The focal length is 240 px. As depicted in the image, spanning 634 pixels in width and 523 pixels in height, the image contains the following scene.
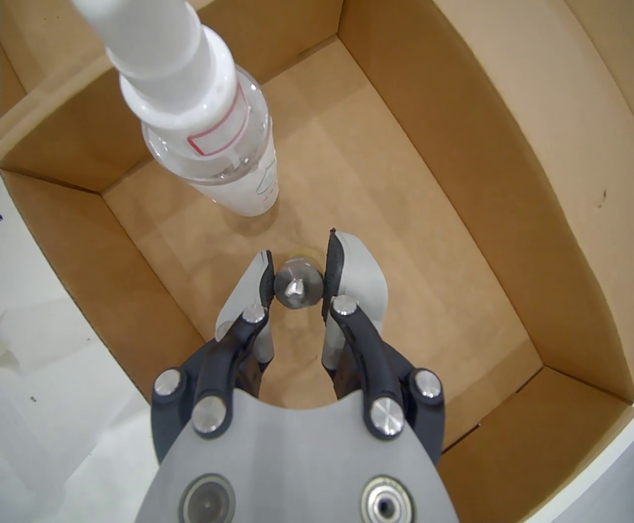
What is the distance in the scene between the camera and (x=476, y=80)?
10.9cm

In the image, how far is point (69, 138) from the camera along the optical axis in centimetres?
11.0

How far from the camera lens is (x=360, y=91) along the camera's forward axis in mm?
166

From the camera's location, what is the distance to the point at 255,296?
9.9 cm

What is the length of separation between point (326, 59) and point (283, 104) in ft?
0.149

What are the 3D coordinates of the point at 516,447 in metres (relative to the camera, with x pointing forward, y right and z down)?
(0.147, 0.142, 0.137)

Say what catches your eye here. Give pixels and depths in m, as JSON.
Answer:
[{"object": "white cap", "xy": [178, 86], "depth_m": 0.045}, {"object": "small silver metal nut", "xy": [297, 290], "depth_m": 0.115}]

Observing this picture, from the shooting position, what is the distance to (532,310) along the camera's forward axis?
0.163 meters

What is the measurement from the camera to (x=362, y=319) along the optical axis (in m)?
0.085

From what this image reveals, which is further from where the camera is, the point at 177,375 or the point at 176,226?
the point at 176,226

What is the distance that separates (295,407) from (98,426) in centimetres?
15.0

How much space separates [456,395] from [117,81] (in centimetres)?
28.9

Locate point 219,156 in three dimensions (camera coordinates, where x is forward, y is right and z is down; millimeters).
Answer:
(67, -27, -27)

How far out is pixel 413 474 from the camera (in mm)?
47

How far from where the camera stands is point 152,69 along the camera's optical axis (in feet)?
0.132

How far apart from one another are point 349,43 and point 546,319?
0.237m

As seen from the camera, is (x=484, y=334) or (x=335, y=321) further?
(x=484, y=334)

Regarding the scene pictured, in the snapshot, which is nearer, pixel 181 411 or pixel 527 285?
pixel 181 411
